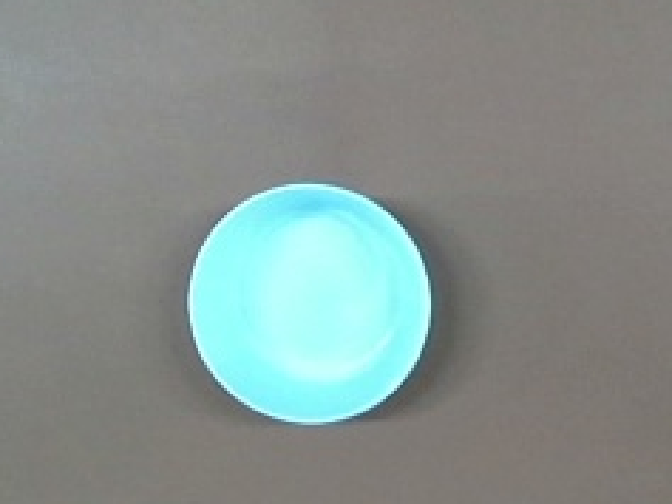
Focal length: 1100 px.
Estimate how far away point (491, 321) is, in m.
0.584
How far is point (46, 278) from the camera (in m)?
0.593
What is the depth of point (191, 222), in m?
0.587
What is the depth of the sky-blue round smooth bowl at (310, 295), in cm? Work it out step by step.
Actual span ≈ 12.3 cm
Edge pixels: (188, 304), (429, 304)
Span in pixels = 429 − 188 = 241 px
Distance from the camera = focal length × actual span ÷ span in pixels = 1100 × 12.3 ÷ 241 = 56.1 cm
